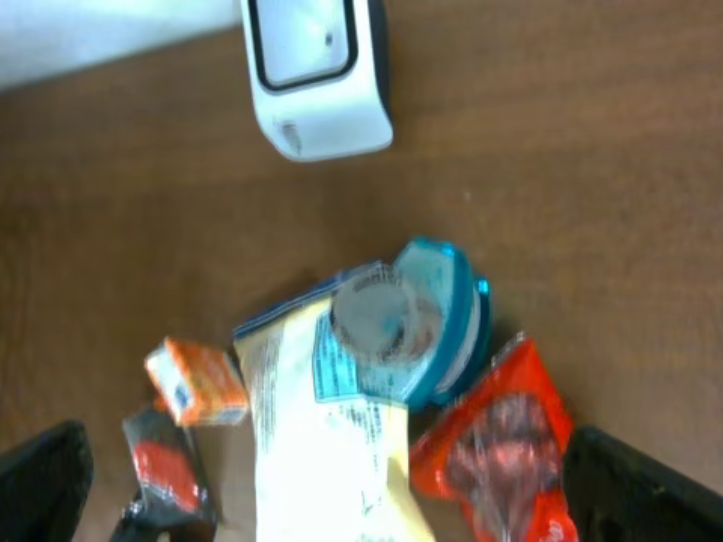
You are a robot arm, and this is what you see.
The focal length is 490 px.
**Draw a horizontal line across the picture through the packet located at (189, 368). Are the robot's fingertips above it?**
no

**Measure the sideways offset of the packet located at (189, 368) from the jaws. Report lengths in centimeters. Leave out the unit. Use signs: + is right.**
-8.8

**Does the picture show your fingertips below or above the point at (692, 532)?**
above

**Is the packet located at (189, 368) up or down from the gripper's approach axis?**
down

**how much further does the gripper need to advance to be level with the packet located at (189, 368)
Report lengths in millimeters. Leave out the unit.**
186

